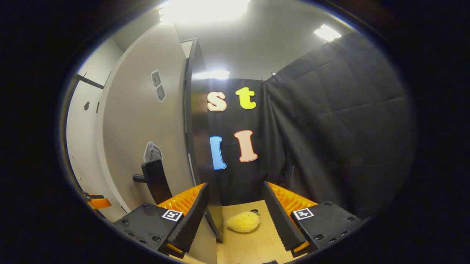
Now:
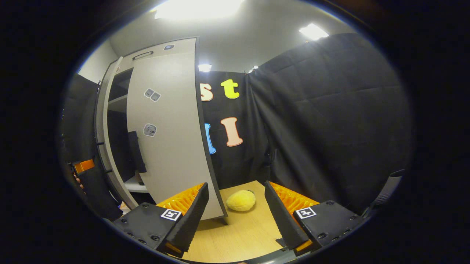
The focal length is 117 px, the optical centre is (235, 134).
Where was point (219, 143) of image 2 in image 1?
[230, 158]
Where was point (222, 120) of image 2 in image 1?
[236, 133]
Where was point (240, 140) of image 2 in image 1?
[254, 156]
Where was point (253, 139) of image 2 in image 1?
[269, 154]
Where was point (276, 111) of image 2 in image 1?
[296, 124]
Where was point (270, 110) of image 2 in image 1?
[290, 123]
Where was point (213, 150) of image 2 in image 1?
[224, 165]
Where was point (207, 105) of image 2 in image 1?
[219, 116]
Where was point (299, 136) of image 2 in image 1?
[320, 155]
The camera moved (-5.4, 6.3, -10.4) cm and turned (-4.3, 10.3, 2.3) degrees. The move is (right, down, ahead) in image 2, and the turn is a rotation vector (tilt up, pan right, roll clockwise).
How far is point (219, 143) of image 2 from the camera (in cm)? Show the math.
Match in image 1: (230, 158)
Lens distortion: small
Corrected for the turn = (230, 158) rotated by (4.3, -10.3, -2.3) degrees = (210, 150)
Shift in x = 210 − 219 = -9 px, too small to triangulate
Estimated depth ≈ 103.4 cm
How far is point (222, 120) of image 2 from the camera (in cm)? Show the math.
Match in image 1: (236, 133)
Lens distortion: small
Corrected for the turn = (236, 133) rotated by (4.3, -10.3, -2.3) degrees = (215, 124)
Shift in x = 215 − 222 = -7 px, too small to triangulate
Estimated depth ≈ 108.3 cm
